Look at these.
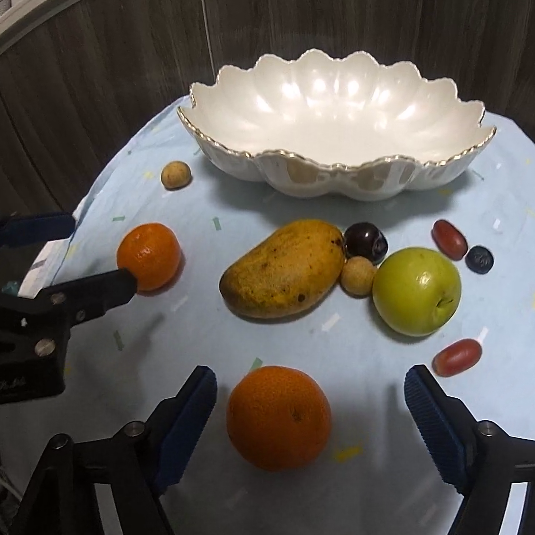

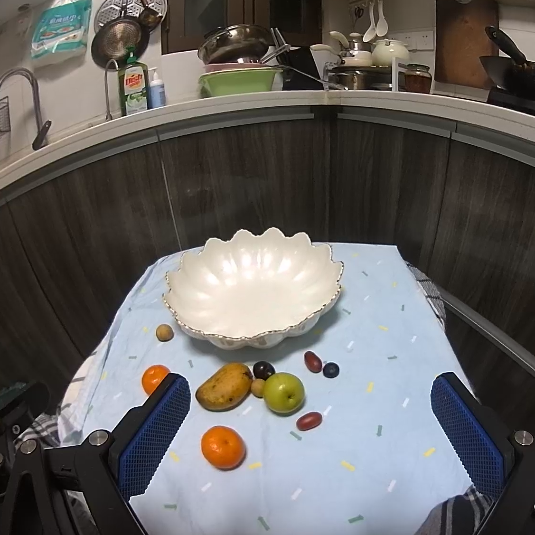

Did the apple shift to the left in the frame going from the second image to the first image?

no

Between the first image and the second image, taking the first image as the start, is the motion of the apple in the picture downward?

yes

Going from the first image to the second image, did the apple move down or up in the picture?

down

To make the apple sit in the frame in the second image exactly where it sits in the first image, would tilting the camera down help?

yes

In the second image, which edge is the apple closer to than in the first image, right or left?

left

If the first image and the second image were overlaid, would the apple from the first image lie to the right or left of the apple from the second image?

right

